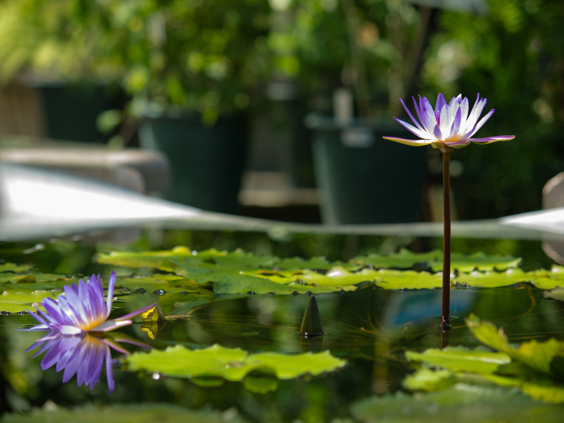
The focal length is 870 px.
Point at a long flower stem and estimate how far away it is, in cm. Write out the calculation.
Pixel: (446, 235)
Edges: (446, 145), (446, 328)
Size in the image = 328 - 145 = 183 px
Physical size ~ 18.3 cm
Depth = focal length * physical size / size in the image = 870 * 18.3 / 183 = 87.0 cm
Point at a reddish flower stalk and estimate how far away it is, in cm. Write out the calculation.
Pixel: (447, 139)
Edges: (442, 95), (445, 330)
Size in the image = sqrt((445 - 442)**2 + (330 - 95)**2) = 235 px
Physical size ~ 22.8 cm
Depth = focal length * physical size / size in the image = 870 * 22.8 / 235 = 84.4 cm
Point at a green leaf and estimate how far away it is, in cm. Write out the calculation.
Pixel: (231, 362)
Edges: (124, 359), (344, 364)
Size in the image = sqrt((344 - 124)**2 + (364 - 359)**2) = 220 px
Physical size ~ 19.9 cm
Depth = focal length * physical size / size in the image = 870 * 19.9 / 220 = 78.7 cm
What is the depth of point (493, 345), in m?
0.806
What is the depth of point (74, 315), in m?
0.851
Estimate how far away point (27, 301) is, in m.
0.946
